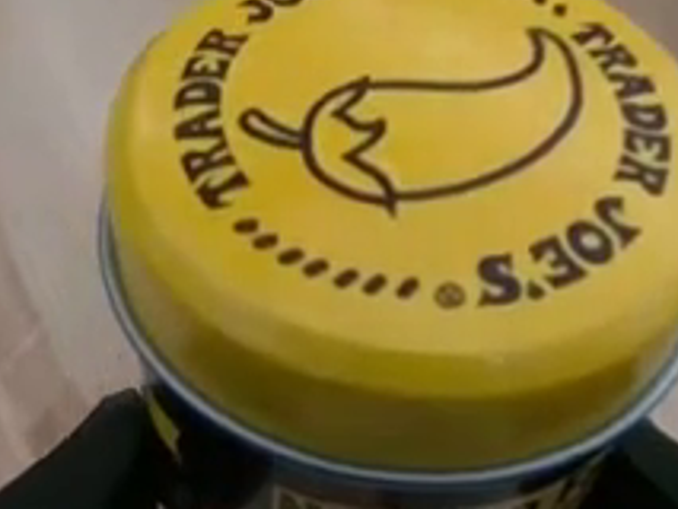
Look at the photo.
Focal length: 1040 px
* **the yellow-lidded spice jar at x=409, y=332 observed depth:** 6.7 centimetres
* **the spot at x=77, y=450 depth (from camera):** 9.0 centimetres
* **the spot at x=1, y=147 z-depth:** 26.5 centimetres
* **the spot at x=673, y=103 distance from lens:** 8.1 centimetres
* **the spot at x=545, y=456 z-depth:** 7.4 centimetres
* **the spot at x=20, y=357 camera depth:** 24.0 centimetres
